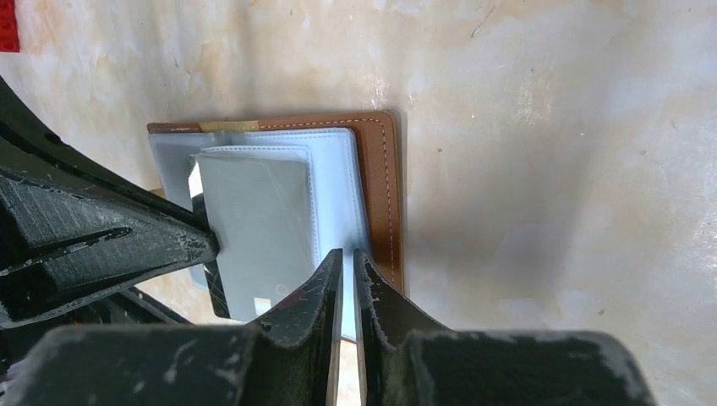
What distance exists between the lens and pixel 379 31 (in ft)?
0.414

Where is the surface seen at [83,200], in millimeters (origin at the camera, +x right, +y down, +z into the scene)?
(-110, -2, 144)

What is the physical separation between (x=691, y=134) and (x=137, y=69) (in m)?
0.259

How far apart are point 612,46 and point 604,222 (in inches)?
1.85

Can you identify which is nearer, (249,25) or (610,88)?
(610,88)

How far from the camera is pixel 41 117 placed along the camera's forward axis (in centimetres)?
32.7

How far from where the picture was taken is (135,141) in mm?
242

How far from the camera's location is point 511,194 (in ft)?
0.380

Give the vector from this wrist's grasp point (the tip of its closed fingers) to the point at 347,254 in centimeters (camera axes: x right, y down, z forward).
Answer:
(-0.1, 0.0, 0.2)

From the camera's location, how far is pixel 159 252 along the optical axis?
0.160 meters

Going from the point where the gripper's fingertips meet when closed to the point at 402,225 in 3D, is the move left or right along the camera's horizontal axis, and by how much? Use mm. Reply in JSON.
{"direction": "right", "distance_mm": 21}

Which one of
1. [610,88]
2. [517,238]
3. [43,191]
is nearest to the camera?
[610,88]

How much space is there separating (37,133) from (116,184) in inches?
1.43

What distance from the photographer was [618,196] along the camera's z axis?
0.100 metres

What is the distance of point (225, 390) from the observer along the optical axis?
0.105 ft

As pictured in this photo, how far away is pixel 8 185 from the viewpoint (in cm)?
13.7

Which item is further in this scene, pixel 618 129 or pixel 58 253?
pixel 58 253

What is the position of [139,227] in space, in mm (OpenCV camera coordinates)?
(-94, 10, 154)

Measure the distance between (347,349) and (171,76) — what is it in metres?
0.174

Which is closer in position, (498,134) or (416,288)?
(498,134)

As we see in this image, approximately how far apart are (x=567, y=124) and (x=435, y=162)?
0.042 metres

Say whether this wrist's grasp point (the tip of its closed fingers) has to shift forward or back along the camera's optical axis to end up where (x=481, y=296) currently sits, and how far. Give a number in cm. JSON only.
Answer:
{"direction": "back", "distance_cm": 1.8}

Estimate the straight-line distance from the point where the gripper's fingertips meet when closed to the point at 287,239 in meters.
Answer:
0.029

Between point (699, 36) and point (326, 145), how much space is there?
10.8 cm

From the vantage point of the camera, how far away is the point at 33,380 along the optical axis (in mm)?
30

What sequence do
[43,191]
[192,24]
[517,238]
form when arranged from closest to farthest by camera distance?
1. [517,238]
2. [43,191]
3. [192,24]

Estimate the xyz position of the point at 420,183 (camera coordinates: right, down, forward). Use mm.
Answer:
(22, -8, 132)
